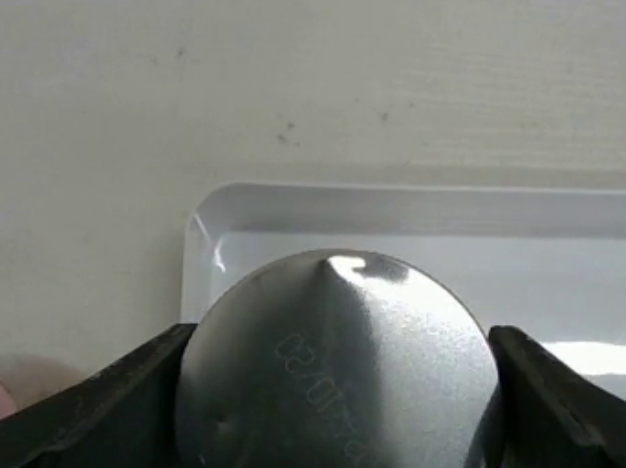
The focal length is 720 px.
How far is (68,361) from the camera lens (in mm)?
277

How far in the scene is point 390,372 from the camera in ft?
0.379

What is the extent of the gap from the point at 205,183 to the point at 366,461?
0.201m

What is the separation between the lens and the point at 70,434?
91 mm

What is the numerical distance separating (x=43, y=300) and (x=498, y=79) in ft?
0.691

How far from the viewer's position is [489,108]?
12.10 inches

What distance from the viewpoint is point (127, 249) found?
289 mm

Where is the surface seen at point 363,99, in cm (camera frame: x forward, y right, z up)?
(30.9, 2.2, 5.8)

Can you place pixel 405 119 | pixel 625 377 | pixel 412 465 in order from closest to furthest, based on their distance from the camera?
pixel 412 465, pixel 625 377, pixel 405 119

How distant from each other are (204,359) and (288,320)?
0.051 feet

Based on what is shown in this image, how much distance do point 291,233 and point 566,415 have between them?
203mm

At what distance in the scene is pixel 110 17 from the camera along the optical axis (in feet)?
1.054

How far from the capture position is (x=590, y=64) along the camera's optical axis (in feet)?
1.030

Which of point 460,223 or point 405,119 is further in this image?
point 405,119

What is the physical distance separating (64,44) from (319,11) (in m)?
0.111

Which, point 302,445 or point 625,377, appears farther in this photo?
point 625,377

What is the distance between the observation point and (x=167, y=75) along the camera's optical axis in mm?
312

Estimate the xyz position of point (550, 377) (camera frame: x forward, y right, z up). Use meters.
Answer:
(0.106, 0.036, -0.022)

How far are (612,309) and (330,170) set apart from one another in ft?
0.420

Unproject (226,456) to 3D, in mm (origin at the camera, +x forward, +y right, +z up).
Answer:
(115, -14, -36)

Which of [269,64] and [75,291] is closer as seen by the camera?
[75,291]

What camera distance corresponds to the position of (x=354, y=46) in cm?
31.7

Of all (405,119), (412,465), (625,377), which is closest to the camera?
(412,465)
